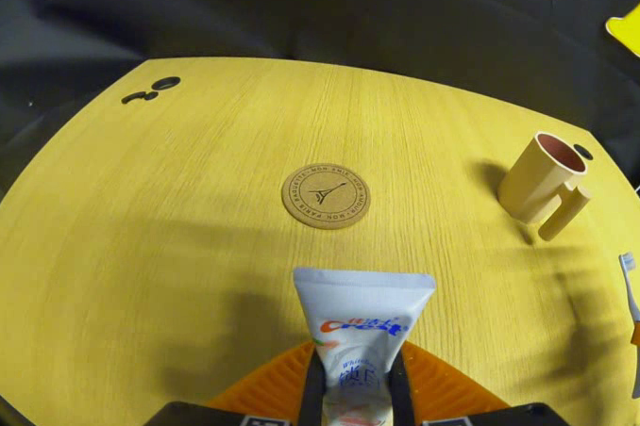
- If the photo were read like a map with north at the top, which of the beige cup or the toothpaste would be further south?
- the toothpaste
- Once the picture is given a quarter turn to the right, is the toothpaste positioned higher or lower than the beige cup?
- higher
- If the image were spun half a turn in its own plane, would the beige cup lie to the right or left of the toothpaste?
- left
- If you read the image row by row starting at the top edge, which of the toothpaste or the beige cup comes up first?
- the beige cup
